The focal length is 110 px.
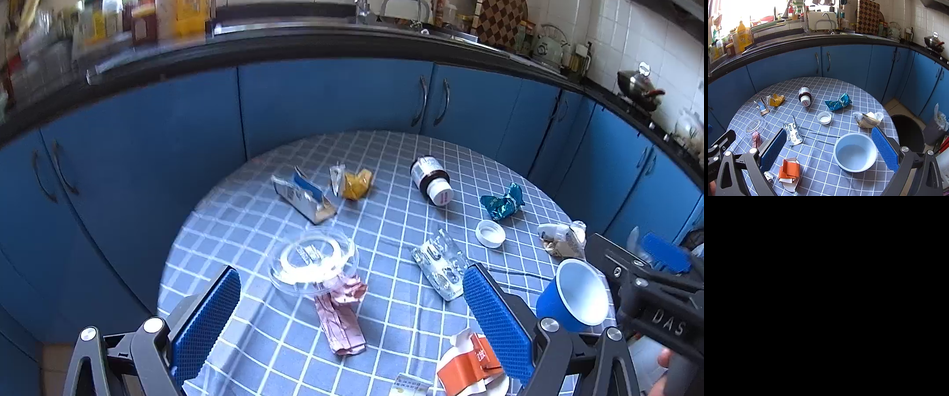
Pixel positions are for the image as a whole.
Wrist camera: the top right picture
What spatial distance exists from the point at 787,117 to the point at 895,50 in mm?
1002

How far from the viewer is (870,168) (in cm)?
18.7

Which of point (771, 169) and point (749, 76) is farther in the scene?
point (749, 76)

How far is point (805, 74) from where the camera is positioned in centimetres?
53.0

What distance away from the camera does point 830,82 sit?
0.468 m

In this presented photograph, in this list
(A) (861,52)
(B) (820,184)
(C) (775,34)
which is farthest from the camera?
(C) (775,34)

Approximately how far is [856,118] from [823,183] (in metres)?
0.193

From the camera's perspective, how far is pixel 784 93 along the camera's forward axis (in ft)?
1.336

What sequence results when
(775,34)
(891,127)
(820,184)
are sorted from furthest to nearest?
(775,34) > (891,127) > (820,184)

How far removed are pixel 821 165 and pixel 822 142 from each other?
62 millimetres

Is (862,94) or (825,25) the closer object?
(862,94)

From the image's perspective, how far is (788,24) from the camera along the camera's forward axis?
0.726m

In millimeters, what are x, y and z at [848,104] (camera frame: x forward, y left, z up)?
(355, -67, -23)

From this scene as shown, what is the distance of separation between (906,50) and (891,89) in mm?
516

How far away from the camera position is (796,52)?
440 millimetres

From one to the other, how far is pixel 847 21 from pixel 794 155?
1.178 metres

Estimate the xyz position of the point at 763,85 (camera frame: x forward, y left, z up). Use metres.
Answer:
(0.448, 0.321, 0.060)

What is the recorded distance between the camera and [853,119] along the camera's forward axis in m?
0.305

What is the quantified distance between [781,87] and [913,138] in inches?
26.38

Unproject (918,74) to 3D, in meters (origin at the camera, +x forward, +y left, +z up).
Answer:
(0.862, -1.033, 0.266)

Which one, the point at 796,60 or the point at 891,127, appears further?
the point at 796,60

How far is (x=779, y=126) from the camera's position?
28.2cm

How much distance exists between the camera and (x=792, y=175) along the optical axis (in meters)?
0.154
